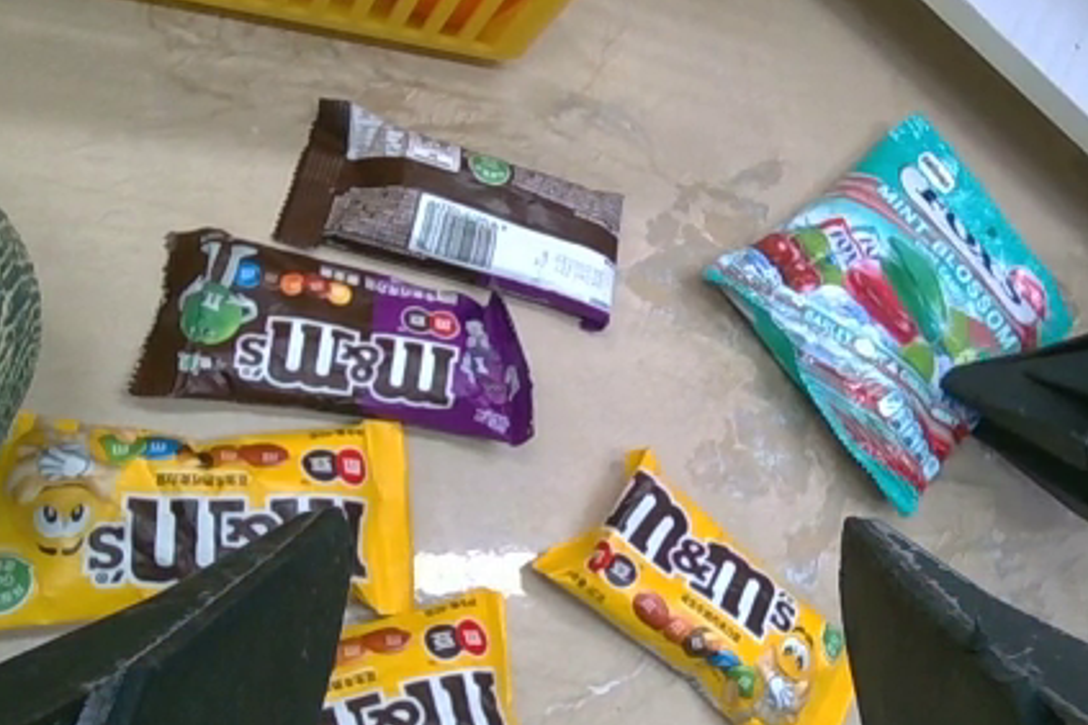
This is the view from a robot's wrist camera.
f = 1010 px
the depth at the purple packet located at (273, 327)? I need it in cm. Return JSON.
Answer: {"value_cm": 32.6}
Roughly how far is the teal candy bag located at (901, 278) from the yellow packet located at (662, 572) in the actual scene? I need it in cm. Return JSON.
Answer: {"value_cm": 18.1}
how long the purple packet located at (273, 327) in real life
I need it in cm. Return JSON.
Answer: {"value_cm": 12.1}
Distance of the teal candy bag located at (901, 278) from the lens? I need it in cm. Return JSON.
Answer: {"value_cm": 44.7}
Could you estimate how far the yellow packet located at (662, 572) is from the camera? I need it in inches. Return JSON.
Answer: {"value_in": 14.0}
